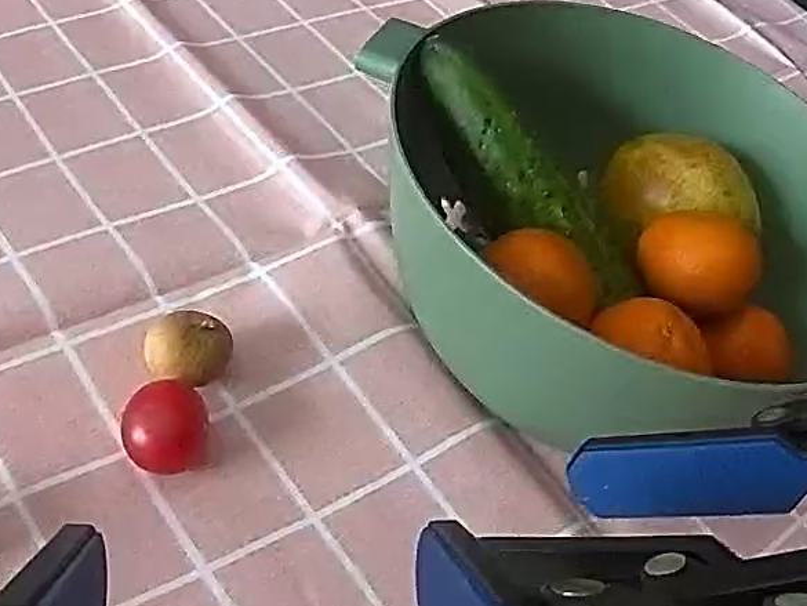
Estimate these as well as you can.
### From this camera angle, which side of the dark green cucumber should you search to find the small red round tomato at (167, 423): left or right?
left

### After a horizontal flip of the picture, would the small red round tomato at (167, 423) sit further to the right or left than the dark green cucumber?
right

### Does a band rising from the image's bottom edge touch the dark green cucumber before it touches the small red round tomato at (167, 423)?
no

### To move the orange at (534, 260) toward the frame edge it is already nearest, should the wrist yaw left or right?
left

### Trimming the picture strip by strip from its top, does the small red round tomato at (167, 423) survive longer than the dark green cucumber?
yes

